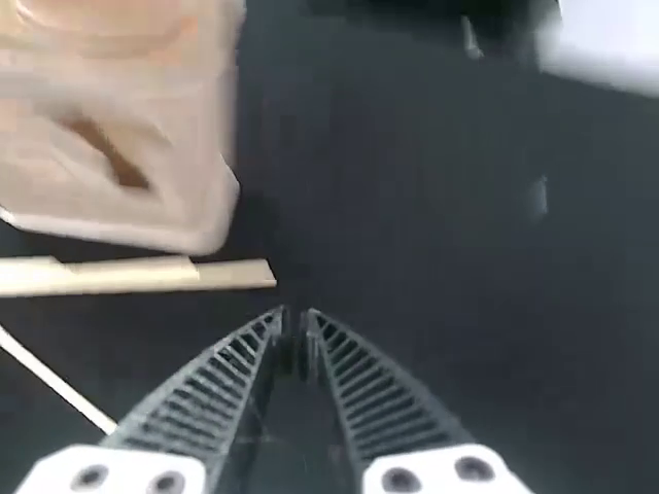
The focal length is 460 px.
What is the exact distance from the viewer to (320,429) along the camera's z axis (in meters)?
0.267

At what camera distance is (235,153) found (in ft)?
1.096

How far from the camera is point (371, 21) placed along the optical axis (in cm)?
40.4

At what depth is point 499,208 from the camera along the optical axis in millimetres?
346

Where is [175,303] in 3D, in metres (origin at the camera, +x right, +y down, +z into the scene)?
(-0.101, 0.034, 0.285)

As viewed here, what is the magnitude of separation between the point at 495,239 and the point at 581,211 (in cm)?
7.7

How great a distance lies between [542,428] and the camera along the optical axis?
0.938ft

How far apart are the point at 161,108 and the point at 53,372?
0.166 m

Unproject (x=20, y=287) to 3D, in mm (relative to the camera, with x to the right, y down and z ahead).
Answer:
(-190, 24, 276)

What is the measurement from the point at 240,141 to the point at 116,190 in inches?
4.21

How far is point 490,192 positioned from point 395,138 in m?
0.083

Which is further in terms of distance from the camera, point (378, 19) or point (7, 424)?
point (378, 19)

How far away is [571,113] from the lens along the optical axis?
39.1cm

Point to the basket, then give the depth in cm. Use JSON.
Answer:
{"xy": [125, 154], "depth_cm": 22.6}

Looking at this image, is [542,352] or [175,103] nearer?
[175,103]

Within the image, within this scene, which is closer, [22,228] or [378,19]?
[22,228]

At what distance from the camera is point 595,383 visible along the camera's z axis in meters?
0.302

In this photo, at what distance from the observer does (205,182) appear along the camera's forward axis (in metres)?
0.266
